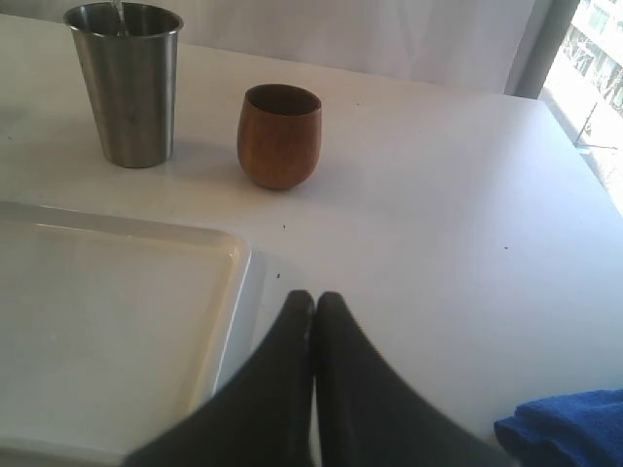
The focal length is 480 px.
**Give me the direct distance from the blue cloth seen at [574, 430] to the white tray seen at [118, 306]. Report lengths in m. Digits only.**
0.268

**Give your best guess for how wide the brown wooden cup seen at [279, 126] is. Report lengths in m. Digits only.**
0.072

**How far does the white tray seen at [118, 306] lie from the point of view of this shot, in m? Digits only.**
0.312

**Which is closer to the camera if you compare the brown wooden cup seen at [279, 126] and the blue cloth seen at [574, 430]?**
blue cloth

